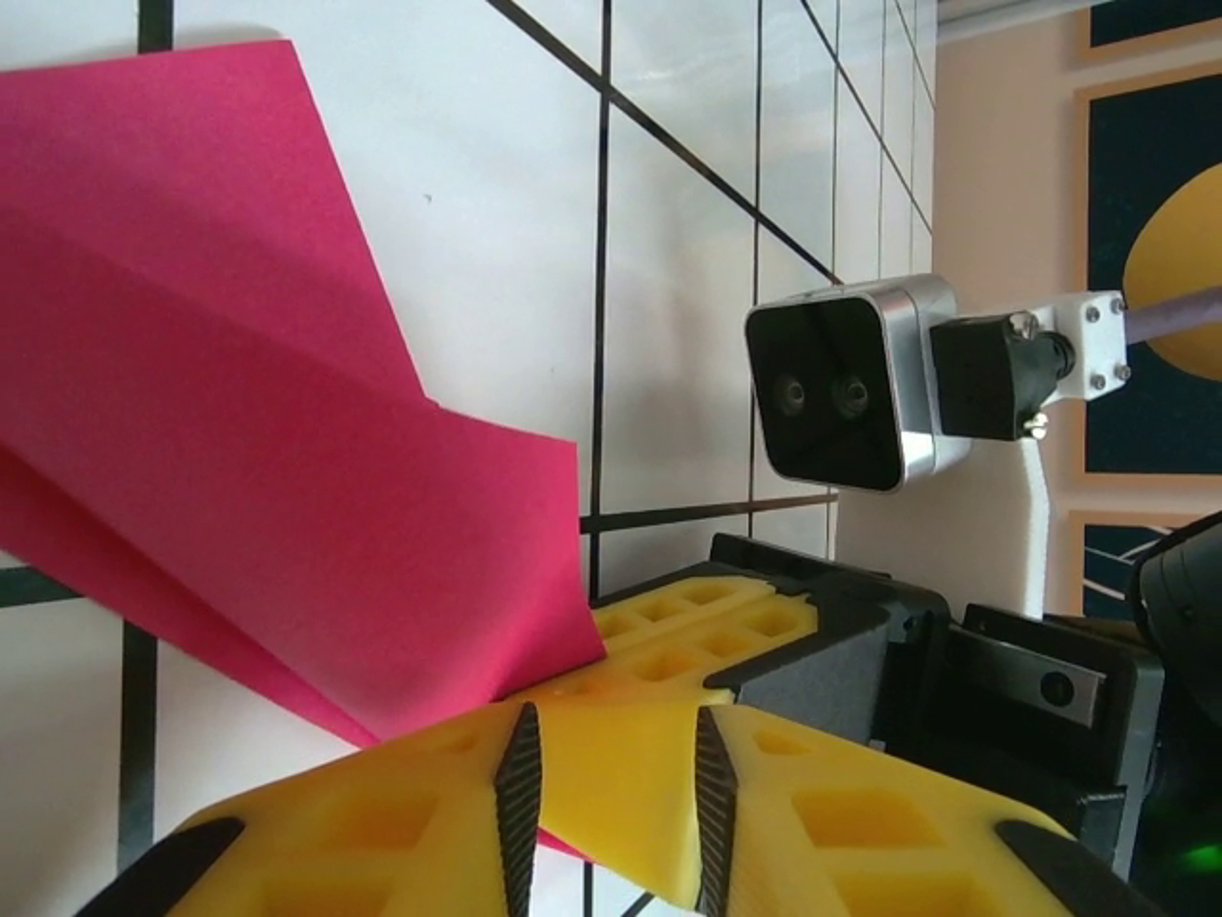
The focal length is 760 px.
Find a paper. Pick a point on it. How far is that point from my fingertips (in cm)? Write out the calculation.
Where the fingertips would meet: pixel (618, 738), depth ≈ 9.4 cm
Paper: pixel (231, 463), depth ≈ 9.3 cm
Forward = object depth - fingertip depth = 9.3 - 9.4 = -0.1 cm
Right of the fingertips ≈ -4.8 cm
Down from the fingertips ≈ -3.4 cm
Distance = √(forward² + right² + down²) = √((-0.1)² + (-4.8)² + (-3.4)²) = 5.9 cm
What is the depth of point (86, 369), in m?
0.080
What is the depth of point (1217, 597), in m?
0.165
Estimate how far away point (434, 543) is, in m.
0.117
